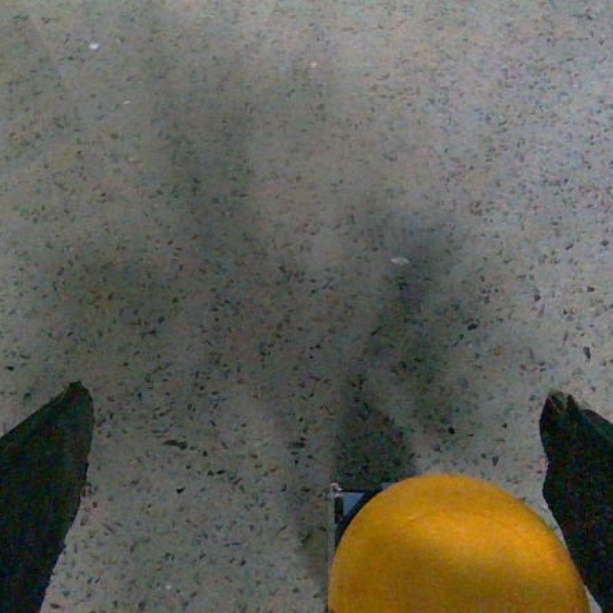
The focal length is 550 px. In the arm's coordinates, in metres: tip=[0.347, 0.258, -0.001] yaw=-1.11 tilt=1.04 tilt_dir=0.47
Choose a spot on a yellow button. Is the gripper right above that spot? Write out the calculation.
Yellow button: pixel (455, 548)
Spot straight below the gripper: (295, 465)
Gap right in the image ≈ 0.017 m
Gap up in the image ≈ -0.025 m
Image right, in the arm's axes = (cos(yaw), sin(yaw)) = (cos(-1.11), sin(-1.11)) = (0.445, -0.896)
Image up, in the arm's axes = (-sin(yaw), cos(yaw)) = (0.896, 0.445)
Move = gap right × image right + gap up × image up = 0.017 × (0.445, -0.896) + (-0.025) × (0.896, 0.445) = (-0.015, -0.026) m
New position = tip + move = (0.347, 0.258) + (-0.015, -0.026) = (0.332, 0.232) m
Length of the move = √((-0.015)² + (-0.026)²) = 0.030 m
Lined up (within 0.02 m)? 0.030 ≥ 0.02, so no
